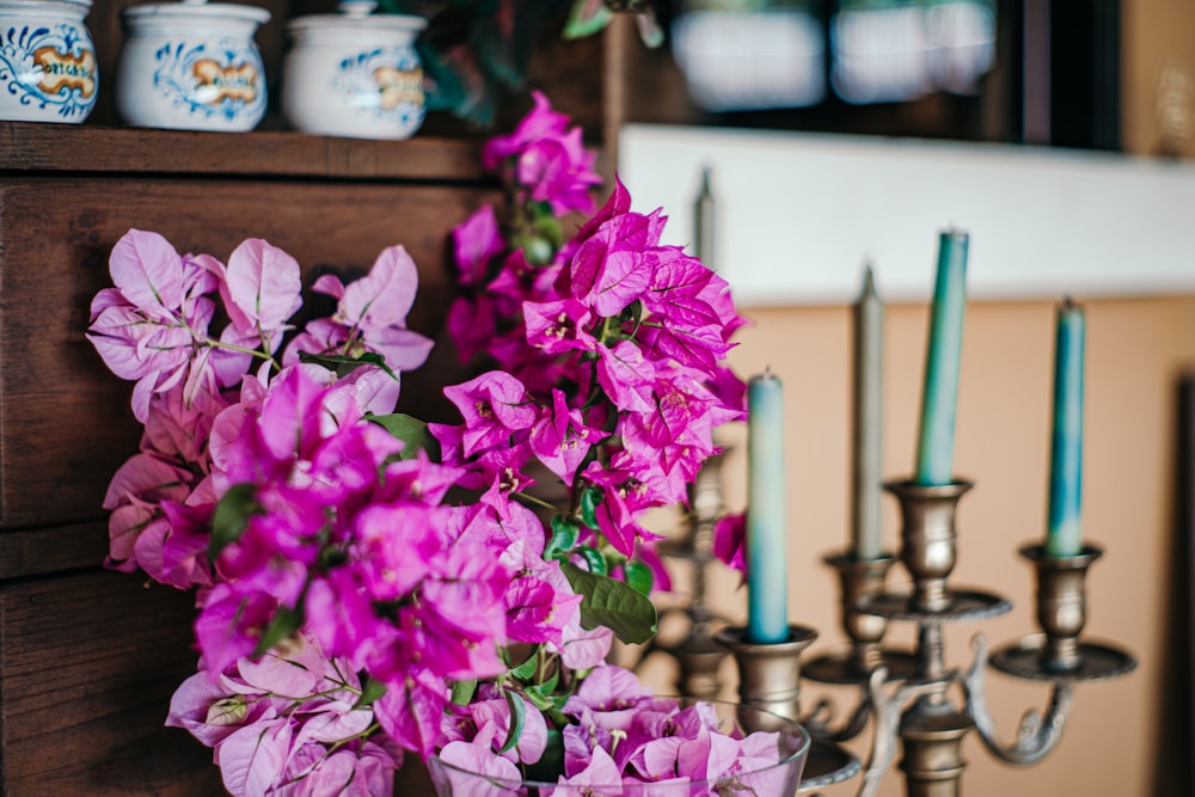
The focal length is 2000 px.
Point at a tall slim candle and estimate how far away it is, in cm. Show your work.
Position in the image: (868, 421)
Opposite edges: (865, 559), (870, 268)
Span in pixels = sqrt((870 - 865)**2 + (559 - 268)**2) = 291 px
True span ~ 16.6 cm
Distance from the camera = focal length * true span / span in pixels = 2000 * 16.6 / 291 = 114.1 cm
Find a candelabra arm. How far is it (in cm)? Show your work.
Position in the image: (1030, 723)
Opposite edges: (964, 674), (1054, 747)
Span in pixels = sqrt((1054 - 964)**2 + (747 - 674)**2) = 116 px
True span ~ 6.4 cm
Distance from the camera = focal length * true span / span in pixels = 2000 * 6.4 / 116 = 110.3 cm
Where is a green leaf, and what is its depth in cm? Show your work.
Position in the image: (347, 362)
Opposite edges: (299, 359), (397, 374)
Span in pixels = sqrt((397 - 299)**2 + (374 - 359)**2) = 99 px
True span ~ 4.5 cm
Distance from the camera = focal length * true span / span in pixels = 2000 * 4.5 / 99 = 90.9 cm
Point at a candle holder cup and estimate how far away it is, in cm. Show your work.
Position in the image: (1061, 625)
Opposite edges: (1059, 557), (1064, 680)
Span in pixels = sqrt((1064 - 1059)**2 + (680 - 557)**2) = 123 px
True span ~ 6.8 cm
Distance from the camera = focal length * true span / span in pixels = 2000 * 6.8 / 123 = 110.6 cm
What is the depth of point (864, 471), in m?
1.143
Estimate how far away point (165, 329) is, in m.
0.894
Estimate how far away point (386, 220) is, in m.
1.032
